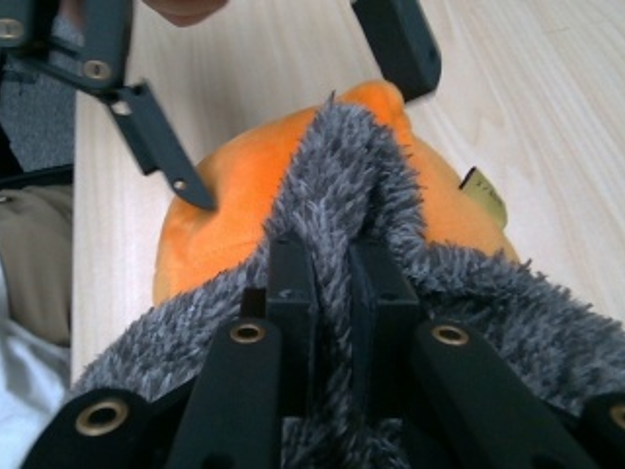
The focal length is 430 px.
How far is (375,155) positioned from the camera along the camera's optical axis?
3.51 inches

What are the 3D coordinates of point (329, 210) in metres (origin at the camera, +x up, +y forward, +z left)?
(0.005, 0.085, -0.003)

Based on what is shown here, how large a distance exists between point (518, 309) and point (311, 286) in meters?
0.043

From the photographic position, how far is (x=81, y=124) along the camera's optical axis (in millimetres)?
257

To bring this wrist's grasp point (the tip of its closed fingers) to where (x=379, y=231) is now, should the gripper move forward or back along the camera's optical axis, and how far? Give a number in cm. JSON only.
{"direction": "back", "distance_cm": 2.4}

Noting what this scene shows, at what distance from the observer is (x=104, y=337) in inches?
7.93

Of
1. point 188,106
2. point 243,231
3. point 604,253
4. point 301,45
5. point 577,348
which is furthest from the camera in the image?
point 301,45

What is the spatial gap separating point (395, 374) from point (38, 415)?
26.4 cm

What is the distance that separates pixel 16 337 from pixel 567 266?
0.334 metres

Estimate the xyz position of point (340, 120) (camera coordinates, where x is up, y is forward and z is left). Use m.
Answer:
(0.024, 0.090, -0.006)

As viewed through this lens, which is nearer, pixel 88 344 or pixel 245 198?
pixel 245 198

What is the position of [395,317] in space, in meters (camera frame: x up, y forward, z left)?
(-0.013, 0.067, -0.013)

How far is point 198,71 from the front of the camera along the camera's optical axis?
0.279 m

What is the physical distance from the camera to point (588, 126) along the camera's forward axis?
26.6cm

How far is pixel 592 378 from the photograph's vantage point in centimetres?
8.0

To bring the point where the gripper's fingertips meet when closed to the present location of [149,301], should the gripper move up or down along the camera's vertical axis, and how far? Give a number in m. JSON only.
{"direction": "down", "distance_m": 0.028}

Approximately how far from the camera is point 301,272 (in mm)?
76

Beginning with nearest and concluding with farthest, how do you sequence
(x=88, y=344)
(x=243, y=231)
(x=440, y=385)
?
(x=440, y=385) → (x=243, y=231) → (x=88, y=344)

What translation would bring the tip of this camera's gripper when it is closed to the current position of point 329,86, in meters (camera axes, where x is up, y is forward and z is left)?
(0.102, 0.163, -0.010)

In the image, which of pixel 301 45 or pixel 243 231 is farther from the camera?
pixel 301 45

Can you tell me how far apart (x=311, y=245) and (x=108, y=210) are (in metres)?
0.188

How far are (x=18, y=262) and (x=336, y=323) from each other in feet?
1.000

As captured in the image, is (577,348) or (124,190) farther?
(124,190)

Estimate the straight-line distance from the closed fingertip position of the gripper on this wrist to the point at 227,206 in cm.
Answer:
2.7

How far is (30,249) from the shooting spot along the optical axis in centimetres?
29.7

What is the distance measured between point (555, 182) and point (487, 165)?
0.124ft

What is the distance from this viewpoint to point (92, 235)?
0.738ft
